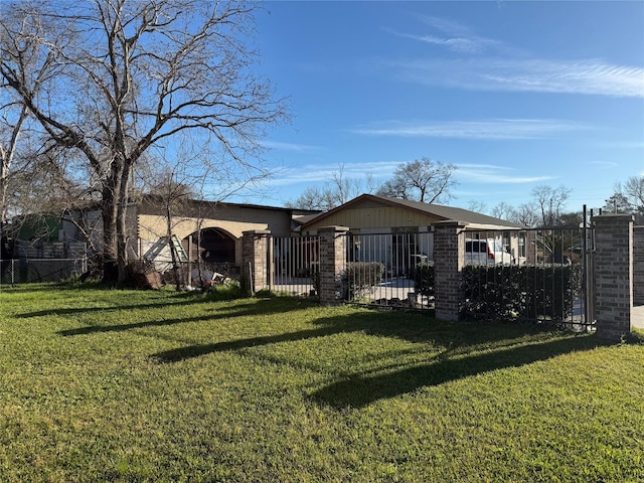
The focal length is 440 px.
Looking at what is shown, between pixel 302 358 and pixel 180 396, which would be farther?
pixel 302 358

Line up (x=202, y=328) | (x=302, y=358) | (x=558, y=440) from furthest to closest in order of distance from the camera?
1. (x=202, y=328)
2. (x=302, y=358)
3. (x=558, y=440)

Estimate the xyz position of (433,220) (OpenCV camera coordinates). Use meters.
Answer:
(5.58, -1.04, 21.86)

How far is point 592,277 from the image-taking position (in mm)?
7125

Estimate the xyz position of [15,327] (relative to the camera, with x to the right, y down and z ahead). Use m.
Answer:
(-5.48, 1.54, 7.79)

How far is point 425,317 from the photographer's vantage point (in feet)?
27.0

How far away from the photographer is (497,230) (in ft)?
24.3

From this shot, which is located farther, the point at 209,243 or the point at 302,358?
the point at 209,243

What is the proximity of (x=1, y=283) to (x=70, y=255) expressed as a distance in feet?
10.2

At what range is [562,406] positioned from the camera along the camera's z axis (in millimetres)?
3820

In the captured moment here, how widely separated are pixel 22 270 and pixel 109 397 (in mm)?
19645

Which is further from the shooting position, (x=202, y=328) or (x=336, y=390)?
(x=202, y=328)

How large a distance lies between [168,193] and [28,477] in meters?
12.4

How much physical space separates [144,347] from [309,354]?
2.43 meters

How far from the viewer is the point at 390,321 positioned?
7.86 metres

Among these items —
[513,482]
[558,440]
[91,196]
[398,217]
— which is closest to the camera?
[513,482]

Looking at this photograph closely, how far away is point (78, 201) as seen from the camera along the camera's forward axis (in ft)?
51.5

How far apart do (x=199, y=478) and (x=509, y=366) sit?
367cm

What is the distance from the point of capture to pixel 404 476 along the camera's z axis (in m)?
2.74

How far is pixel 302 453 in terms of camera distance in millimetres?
3061

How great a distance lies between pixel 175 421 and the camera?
3.63 m

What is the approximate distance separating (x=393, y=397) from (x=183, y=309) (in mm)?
6741

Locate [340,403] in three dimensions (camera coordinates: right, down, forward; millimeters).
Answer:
(169, 1465, 3949)
